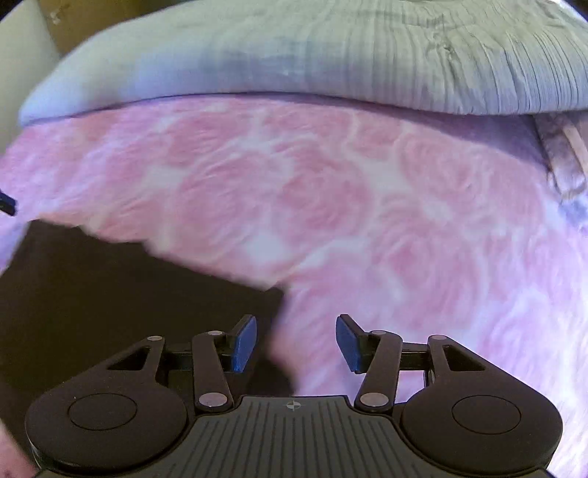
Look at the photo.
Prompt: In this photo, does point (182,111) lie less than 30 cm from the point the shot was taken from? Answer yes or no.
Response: No

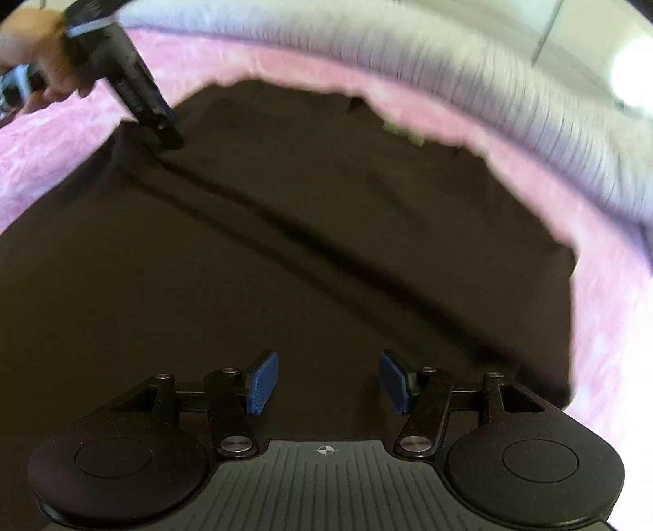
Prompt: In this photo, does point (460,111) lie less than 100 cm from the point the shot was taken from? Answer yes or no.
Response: Yes

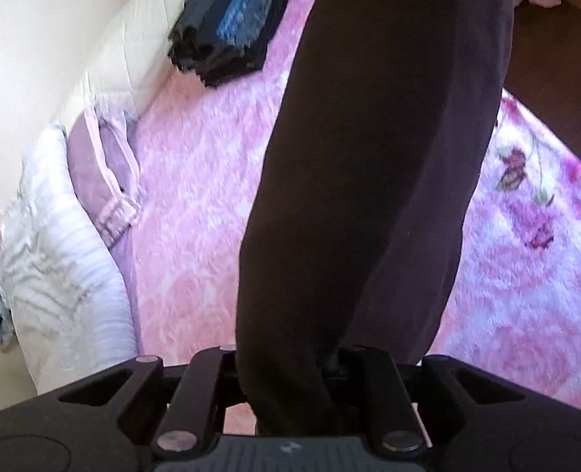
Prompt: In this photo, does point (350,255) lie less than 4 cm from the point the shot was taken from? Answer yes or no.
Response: No

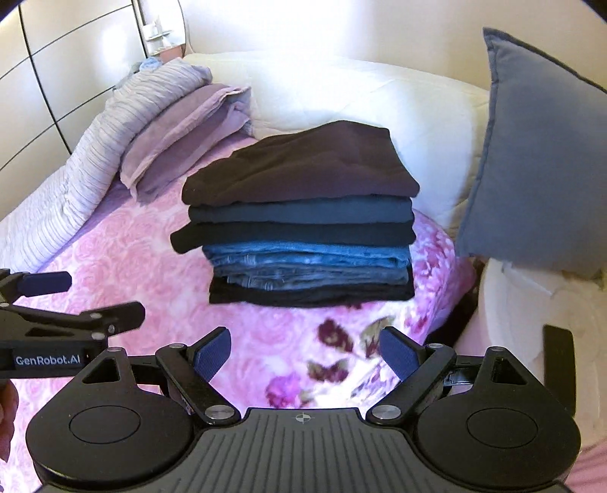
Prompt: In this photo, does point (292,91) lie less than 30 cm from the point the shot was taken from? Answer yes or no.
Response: No

